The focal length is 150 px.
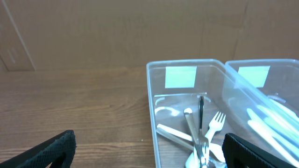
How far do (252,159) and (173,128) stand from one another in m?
0.261

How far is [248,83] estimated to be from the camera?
0.287 meters

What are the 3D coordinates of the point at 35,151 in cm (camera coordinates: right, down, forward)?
(-5.0, 2.9, 6.6)

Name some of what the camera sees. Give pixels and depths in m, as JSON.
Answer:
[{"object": "cardboard wall", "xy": [116, 32], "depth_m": 0.553}, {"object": "metal cutlery", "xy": [201, 139], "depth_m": 0.282}]

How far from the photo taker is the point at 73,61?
0.601 metres

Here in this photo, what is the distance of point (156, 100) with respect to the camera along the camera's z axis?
0.406 m

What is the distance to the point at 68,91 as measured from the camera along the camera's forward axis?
46.7 centimetres

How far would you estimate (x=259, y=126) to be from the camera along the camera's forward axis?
1.016 feet

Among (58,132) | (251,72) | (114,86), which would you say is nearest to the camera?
(58,132)

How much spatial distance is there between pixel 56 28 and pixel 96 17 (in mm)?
150

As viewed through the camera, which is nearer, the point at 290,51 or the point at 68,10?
the point at 68,10

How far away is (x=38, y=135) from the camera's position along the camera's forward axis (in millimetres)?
316

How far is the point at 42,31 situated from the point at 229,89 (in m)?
0.633

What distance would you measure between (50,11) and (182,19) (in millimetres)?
451

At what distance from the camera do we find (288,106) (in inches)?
14.86

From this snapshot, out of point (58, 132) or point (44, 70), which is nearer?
point (58, 132)

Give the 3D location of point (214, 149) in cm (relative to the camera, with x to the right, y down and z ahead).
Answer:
(11.4, 11.4, 26.6)

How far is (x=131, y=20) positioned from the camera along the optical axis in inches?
21.05
